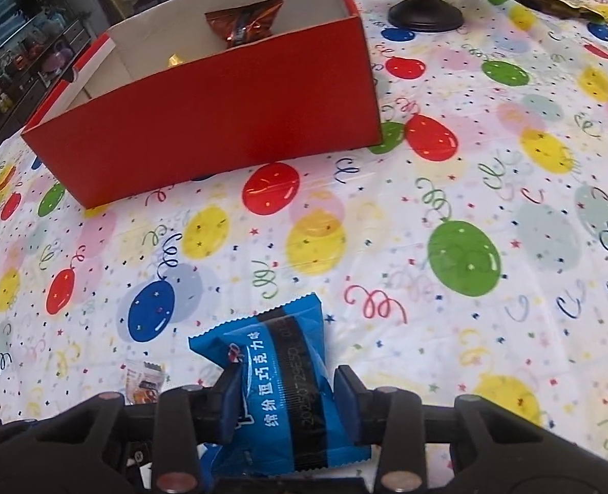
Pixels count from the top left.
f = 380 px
**Question:** Which of pixel (32,5) or pixel (189,14) is the shorter distance from the camera? Answer in a sentence.
**Answer:** Pixel (189,14) is the nearer one.

**Question:** From where the camera stands, is pixel (300,412) or pixel (376,199) closer? Tell me briefly.
**Answer:** Pixel (300,412).

**Question:** Is the gap between the camera and pixel (52,396) smaller than 9.5 centimetres?
**Answer:** no

**Question:** Given pixel (344,24) and pixel (405,225), return the one closer to the camera. Answer in a sentence.
**Answer:** Pixel (344,24) is nearer the lens.

